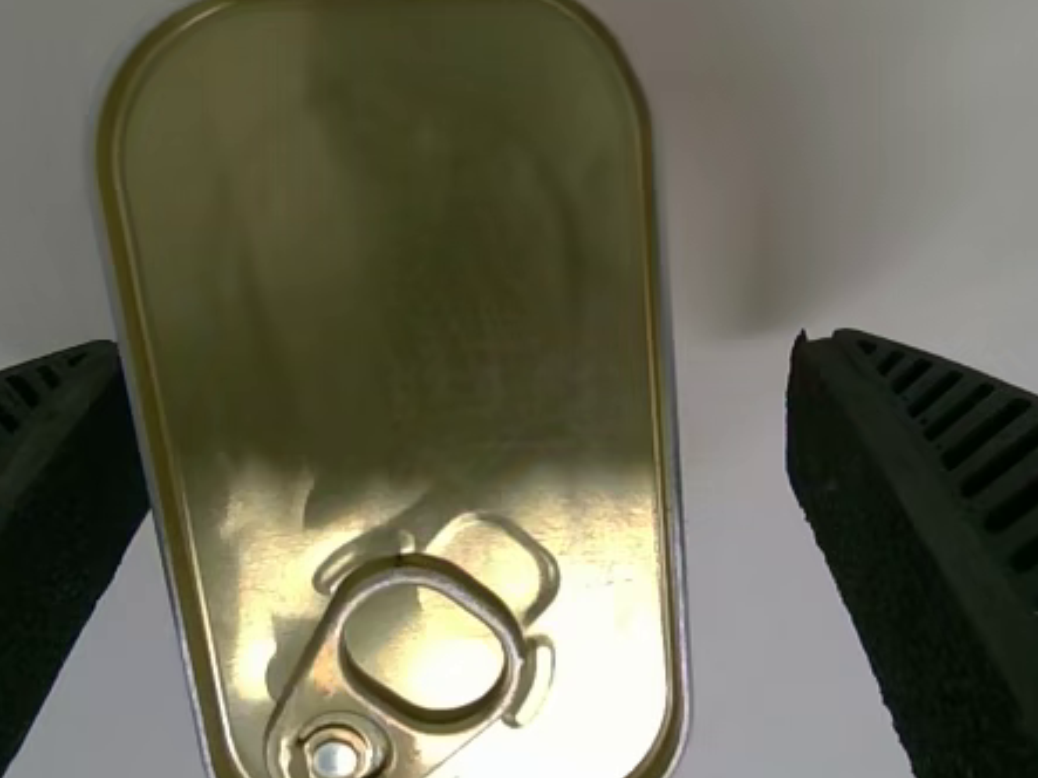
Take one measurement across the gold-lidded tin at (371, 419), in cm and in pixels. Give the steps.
True size ≈ 5.6 cm
Endpoints: (141, 442), (670, 391)
Size in pixels = √((670 − 141)² + (442 − 391)²) = 531 px
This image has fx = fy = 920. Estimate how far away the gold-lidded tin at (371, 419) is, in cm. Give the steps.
Depth = focal length × true size ÷ size in pixels = 920 × 5.6 ÷ 531 = 9.7 cm
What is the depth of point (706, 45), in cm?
13.8
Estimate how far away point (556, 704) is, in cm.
10.7
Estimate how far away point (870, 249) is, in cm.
14.6
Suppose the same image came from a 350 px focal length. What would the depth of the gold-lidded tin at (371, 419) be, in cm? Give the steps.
Depth = focal length × true size ÷ size in pixels = 350 × 5.6 ÷ 531 = 3.7 cm
